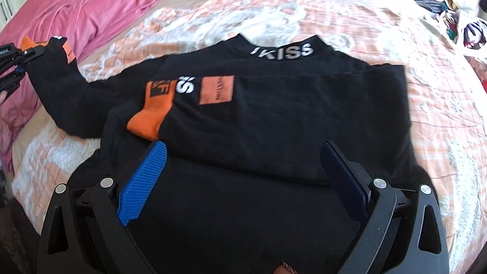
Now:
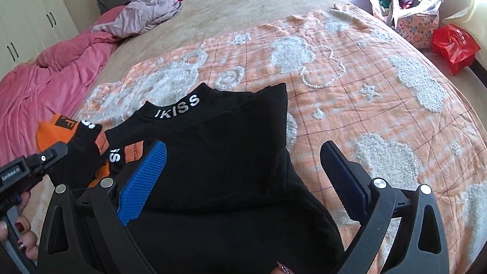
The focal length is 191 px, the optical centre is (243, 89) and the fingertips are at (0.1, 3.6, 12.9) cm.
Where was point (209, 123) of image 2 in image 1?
[329, 79]
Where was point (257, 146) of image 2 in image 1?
[384, 120]
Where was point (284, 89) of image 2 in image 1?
[403, 71]
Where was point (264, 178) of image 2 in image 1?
[388, 155]
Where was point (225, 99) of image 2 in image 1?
[341, 61]
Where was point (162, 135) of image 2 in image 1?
[263, 76]
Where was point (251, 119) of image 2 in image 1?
[377, 90]
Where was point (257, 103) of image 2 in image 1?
[383, 75]
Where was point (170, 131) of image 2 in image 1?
[272, 74]
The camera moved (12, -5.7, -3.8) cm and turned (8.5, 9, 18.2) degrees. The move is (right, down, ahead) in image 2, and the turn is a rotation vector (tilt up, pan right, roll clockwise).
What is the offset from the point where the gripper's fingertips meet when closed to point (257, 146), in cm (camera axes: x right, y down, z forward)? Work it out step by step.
In image 1: (384, 120)
Lens distortion: too large to triangulate
Depth by eye ≈ 22.8 cm
Right of the camera ≈ 1.8 cm
Down from the camera ≈ 7.1 cm
Offset = (right, down, depth) - fingertips = (1.8, 7.1, 22.8) - (0.1, 3.6, 12.9) = (1.7, 3.5, 9.9) cm
Would the fingertips close on that exact spot? no
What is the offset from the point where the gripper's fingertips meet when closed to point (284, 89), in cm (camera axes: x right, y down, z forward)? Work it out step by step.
In image 1: (403, 71)
Lens distortion: too large to triangulate
Depth by eye ≈ 27.3 cm
Right of the camera = (x - centre x) · depth / focal length = (284 - 243) · 27.3 / 191 = 5.9 cm
Down from the camera = (y - centre y) · depth / focal length = (89 - 89) · 27.3 / 191 = 0.0 cm
Offset = (right, down, depth) - fingertips = (5.9, 0.0, 27.3) - (0.1, 3.6, 12.9) = (5.8, -3.6, 14.4) cm
Would the fingertips close on that exact spot? no
